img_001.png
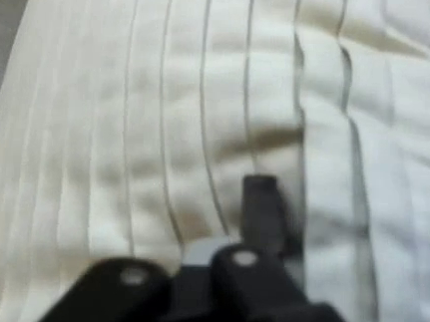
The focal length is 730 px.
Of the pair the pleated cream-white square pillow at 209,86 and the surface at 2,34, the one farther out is the surface at 2,34.
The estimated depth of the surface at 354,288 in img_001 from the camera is 14.9 centimetres.
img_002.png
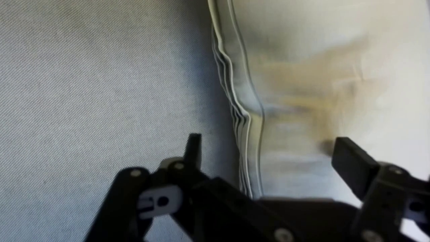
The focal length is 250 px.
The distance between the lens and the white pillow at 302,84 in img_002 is 18.3 centimetres.
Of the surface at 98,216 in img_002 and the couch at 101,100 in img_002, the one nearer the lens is the surface at 98,216 in img_002.
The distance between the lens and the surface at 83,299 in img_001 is 11.2 centimetres.
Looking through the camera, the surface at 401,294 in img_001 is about 15.1 centimetres away.
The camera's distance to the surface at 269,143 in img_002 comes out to 19.7 centimetres.
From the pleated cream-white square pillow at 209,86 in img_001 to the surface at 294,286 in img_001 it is 6.5 centimetres.
